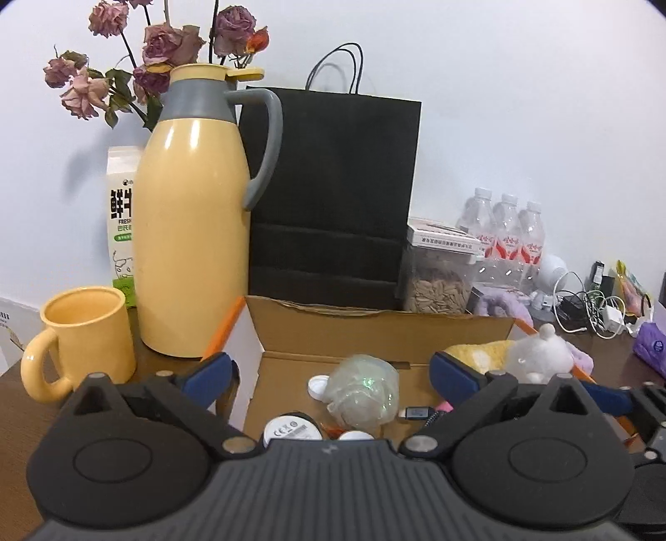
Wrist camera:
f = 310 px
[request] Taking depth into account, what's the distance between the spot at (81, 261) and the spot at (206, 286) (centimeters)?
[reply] 50.7 centimetres
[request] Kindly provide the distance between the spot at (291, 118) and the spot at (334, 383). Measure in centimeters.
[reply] 35.0 centimetres
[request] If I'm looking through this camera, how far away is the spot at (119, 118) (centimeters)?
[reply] 45.4 centimetres
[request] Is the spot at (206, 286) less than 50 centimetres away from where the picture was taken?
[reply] yep
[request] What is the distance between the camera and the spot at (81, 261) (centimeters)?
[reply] 53.9 centimetres
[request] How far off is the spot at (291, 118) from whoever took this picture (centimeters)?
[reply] 39.4 centimetres
